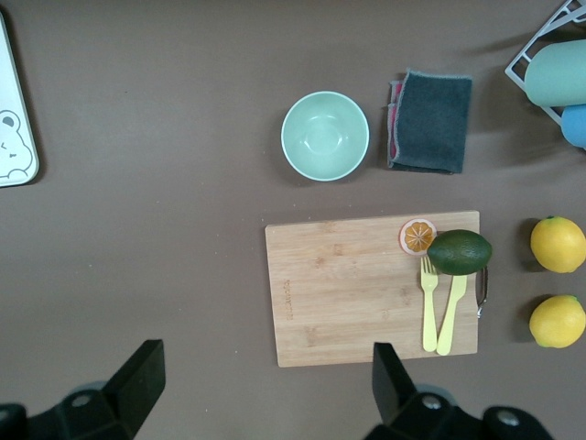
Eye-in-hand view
> Estimate the camera's range to the point at (317, 373).
It's 60.0cm away.
> Along the viewing direction, how far away is the point at (247, 159)?
Depth: 54.5cm.
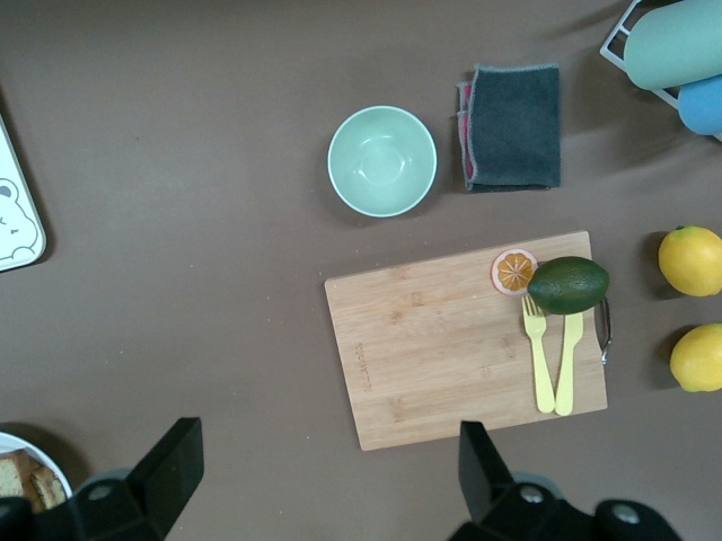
> Estimate the camera's range to the point at (478, 109).
It's 50.2cm away.
> Along the viewing direction, how far away is the point at (542, 233)?
Depth: 54.2cm.
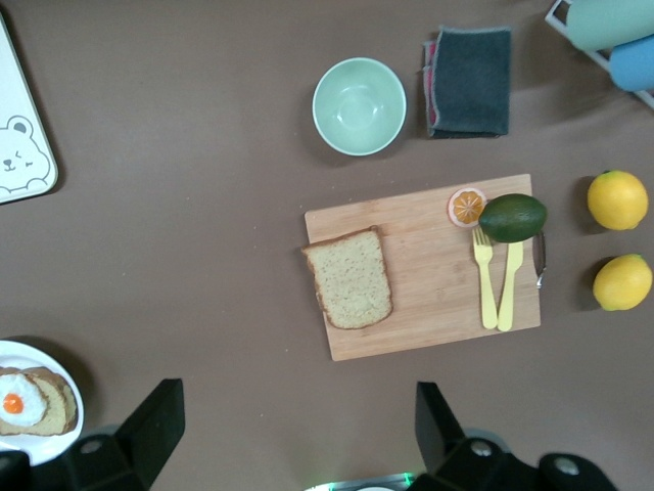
> Estimate the camera's range to the point at (159, 336).
It's 62.6cm away.
> Along the viewing direction, how far away is the point at (379, 394)?
Depth: 64.6cm.
